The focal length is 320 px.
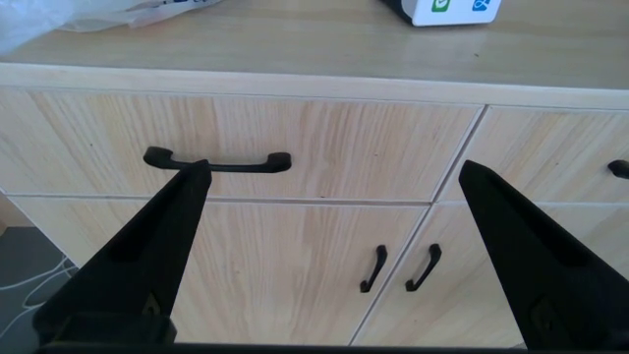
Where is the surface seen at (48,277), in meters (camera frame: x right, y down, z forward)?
(-0.858, 0.316, 1.042)

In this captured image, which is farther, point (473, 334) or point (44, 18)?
point (473, 334)

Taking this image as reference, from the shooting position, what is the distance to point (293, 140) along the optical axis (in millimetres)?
296

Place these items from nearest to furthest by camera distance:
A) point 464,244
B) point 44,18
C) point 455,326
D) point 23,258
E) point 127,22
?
1. point 44,18
2. point 127,22
3. point 464,244
4. point 455,326
5. point 23,258

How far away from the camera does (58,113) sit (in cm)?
26.9

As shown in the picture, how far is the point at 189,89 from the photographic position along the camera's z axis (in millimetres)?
253

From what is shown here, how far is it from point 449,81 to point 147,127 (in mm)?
255

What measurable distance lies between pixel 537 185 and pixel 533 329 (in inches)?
13.22

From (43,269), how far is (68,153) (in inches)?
41.37

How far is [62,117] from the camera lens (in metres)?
0.272

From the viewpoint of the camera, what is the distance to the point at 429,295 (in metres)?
0.524

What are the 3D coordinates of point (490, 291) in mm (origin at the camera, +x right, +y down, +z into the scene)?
(291, 182, 524)

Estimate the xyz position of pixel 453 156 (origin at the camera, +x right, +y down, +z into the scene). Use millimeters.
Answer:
(140, -23, 319)

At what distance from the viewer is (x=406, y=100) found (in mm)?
271

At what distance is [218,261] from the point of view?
1.423ft

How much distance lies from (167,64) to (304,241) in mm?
249

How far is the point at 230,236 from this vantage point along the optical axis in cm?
39.0

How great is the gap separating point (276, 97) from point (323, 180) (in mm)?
105

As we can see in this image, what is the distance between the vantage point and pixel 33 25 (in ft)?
0.647

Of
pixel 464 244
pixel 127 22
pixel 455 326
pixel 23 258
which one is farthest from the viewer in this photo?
pixel 23 258

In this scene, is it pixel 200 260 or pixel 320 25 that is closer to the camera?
pixel 320 25

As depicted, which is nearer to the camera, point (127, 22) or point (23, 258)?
point (127, 22)

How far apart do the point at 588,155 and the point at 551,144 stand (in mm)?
52
